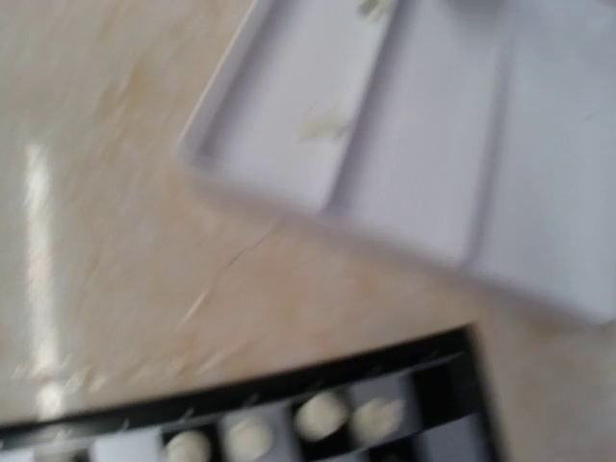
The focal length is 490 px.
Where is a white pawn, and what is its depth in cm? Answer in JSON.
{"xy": [189, 447], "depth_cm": 21.4}
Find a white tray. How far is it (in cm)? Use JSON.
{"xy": [360, 124], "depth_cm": 30.2}
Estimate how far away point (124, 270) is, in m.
0.256
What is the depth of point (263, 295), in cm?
26.3
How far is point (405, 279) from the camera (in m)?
0.277
